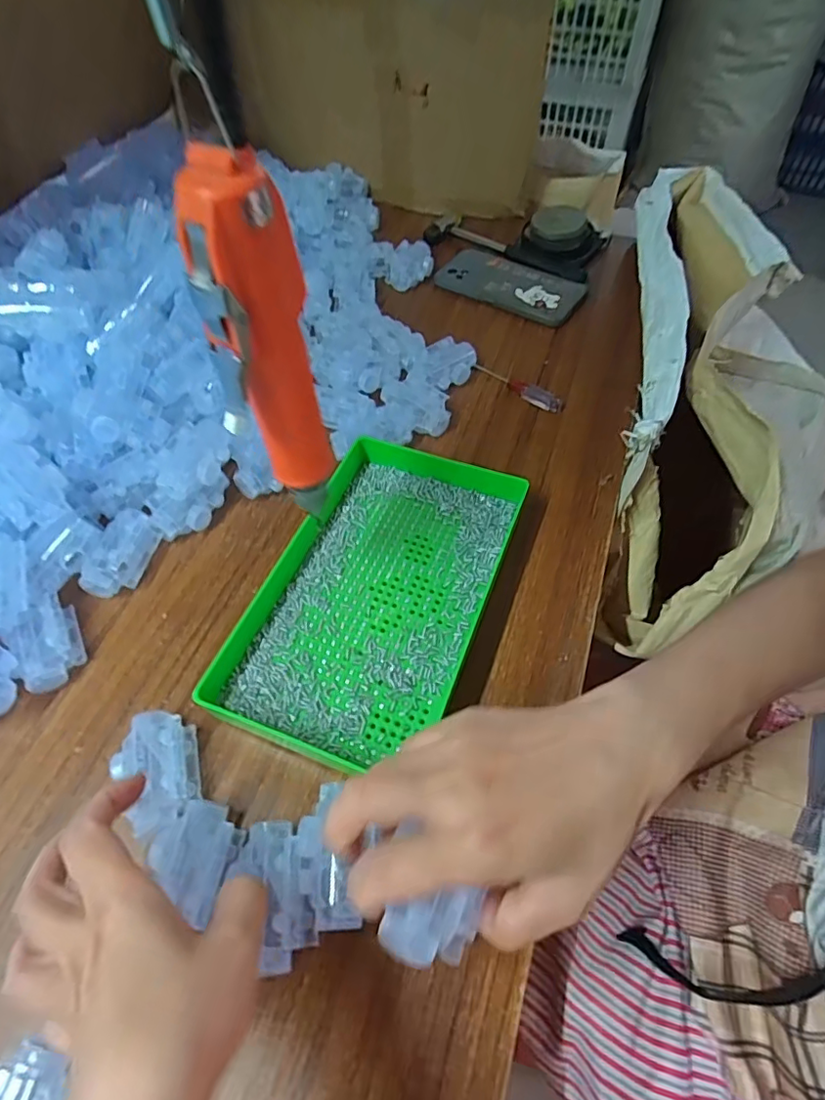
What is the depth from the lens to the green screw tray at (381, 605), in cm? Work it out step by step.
Edges: (428, 454), (296, 754)
True size parallel to the image plane ≈ 23.4 cm
Size in the image = sqrt((428 - 296)^2 + (754 - 454)^2) = 328 px
Focal length ≈ 560 px
Distance from the camera = focal length * true size / size in the image = 560 * 23.4 / 328 = 40.0 cm
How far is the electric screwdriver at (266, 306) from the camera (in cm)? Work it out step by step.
Edges: (213, 145), (311, 514)
True size parallel to the image plane ≈ 18.3 cm
Size in the image = sqrt((311 - 213)^2 + (514 - 145)^2) = 382 px
Distance from the camera = focal length * true size / size in the image = 560 * 18.3 / 382 = 26.8 cm
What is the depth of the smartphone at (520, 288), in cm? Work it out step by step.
Edges: (444, 265), (576, 308)
True size parallel to the image plane ≈ 16.1 cm
Size in the image = sqrt((576 - 444)^2 + (308 - 265)^2) = 139 px
Distance from the camera = focal length * true size / size in the image = 560 * 16.1 / 139 = 64.9 cm
